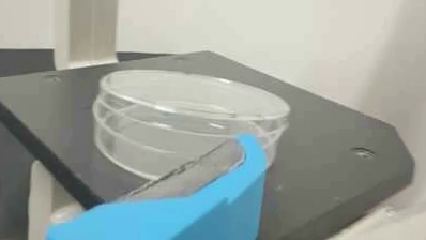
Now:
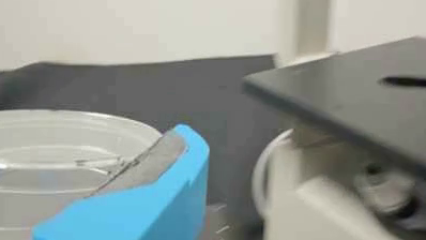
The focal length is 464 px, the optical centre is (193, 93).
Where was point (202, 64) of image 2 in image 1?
[34, 56]
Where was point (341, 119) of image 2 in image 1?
[55, 147]
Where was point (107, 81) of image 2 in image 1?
out of view
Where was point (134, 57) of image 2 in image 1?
out of view
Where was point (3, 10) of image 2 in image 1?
out of view
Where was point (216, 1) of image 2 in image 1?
out of view
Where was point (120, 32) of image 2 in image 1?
out of view
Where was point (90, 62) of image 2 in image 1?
out of view
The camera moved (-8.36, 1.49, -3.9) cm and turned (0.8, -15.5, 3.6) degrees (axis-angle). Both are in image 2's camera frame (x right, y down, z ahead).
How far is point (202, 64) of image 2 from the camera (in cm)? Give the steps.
In image 1: (34, 56)
Lens distortion: small
Without the rotation = (34, 56) rotated by (-0.8, 15.5, -3.6) degrees = (164, 70)
Parallax in x = 164 - 202 = -38 px
Pixels from centre = 164 - 193 = -29 px
Depth = (focal length × move right - pixels from centre × move ahead) / parallax = (464 × (-8.36) - (-29) × (-3.9)) / (-38) = (-3879.04 - 113.1) / (-38) = -3992.14 / (-38) = 105.1 cm
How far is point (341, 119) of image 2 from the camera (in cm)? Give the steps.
In image 1: (55, 147)
Lens distortion: small
Without the rotation = (55, 147) rotated by (-0.8, 15.5, -3.6) degrees = (188, 156)
Parallax in x = 188 - 341 = -153 px
Pixels from centre = 188 - 193 = -5 px
Depth = (focal length × move right - pixels from centre × move ahead) / parallax = (464 × (-8.36) - (-5) × (-3.9)) / (-153) = (-3879.04 - 19.5) / (-153) = -3898.54 / (-153) = 25.5 cm
